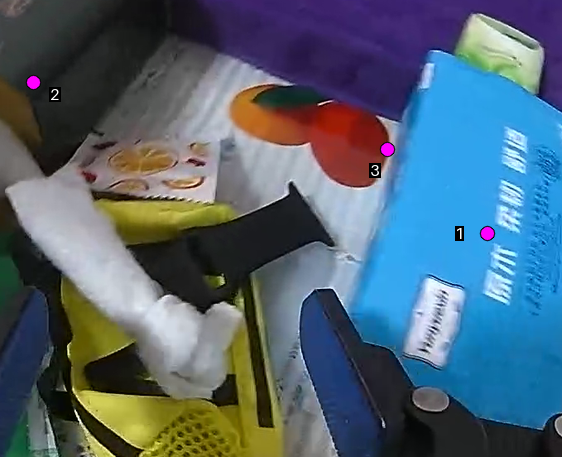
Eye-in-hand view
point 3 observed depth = 25.8 cm
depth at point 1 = 16.8 cm
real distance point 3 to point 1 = 10.1 cm
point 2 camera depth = 16.9 cm
